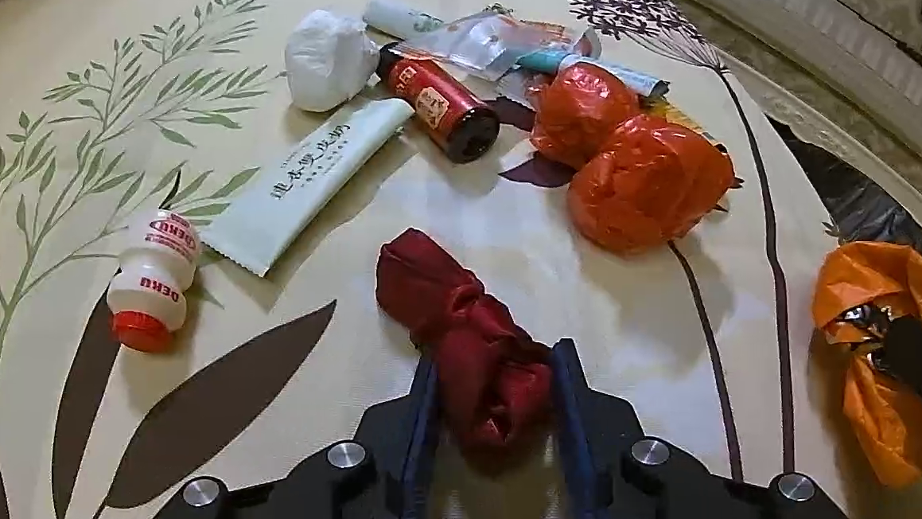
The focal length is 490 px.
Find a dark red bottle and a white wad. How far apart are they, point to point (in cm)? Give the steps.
Dark red bottle: at (443, 99), depth ≈ 18.0 cm
White wad: at (322, 60), depth ≈ 17.6 cm
Gap across the image ≈ 5.2 cm
Depth gap = 18.0 - 17.6 = 0.4 cm
Total distance = √(gap across the image² + depth gap²) = √(5.2² + 0.4²) = 5.2 cm
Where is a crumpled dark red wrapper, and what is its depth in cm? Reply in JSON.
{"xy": [465, 328], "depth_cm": 11.9}
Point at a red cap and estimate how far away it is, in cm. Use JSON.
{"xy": [144, 331], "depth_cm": 10.8}
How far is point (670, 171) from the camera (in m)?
0.143
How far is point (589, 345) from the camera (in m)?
0.146
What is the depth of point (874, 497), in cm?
11.8
